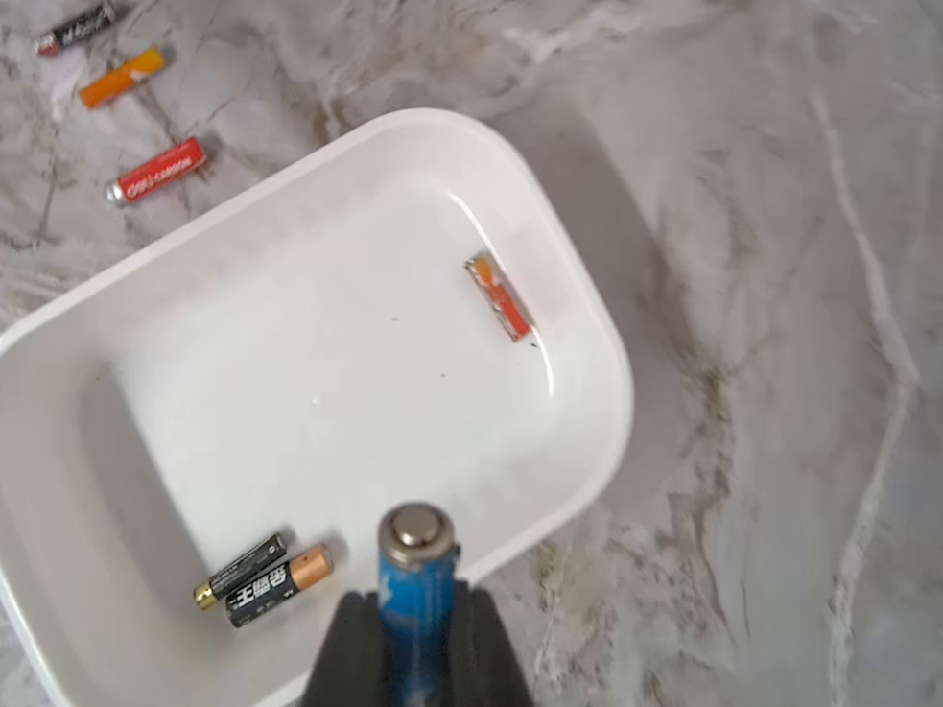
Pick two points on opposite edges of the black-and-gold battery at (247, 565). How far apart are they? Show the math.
Real span ≈ 4.7 cm
Opposite edges: (195, 601), (284, 541)
Apparent span = √((284 − 195)² + (601 − 541)²) = 107 px
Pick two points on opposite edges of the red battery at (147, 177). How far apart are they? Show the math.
Real span ≈ 4.8 cm
Opposite edges: (108, 198), (201, 149)
Apparent span = √((201 − 108)² + (198 − 149)²) = 105 px
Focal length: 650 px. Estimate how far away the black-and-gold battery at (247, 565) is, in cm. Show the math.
Distance = focal length × real span / apparent span = 650 × 4.7 / 107 = 28.6 cm
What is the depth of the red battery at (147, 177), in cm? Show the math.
Distance = focal length × real span / apparent span = 650 × 4.8 / 105 = 29.7 cm
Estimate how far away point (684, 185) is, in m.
0.328
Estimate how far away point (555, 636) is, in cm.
30.5
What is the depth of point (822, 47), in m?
0.339
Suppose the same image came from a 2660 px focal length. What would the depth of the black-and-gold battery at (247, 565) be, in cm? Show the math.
Distance = focal length × real span / apparent span = 2660 × 4.7 / 107 = 116.8 cm
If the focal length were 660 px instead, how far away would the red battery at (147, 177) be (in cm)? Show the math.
Distance = focal length × real span / apparent span = 660 × 4.8 / 105 = 30.2 cm
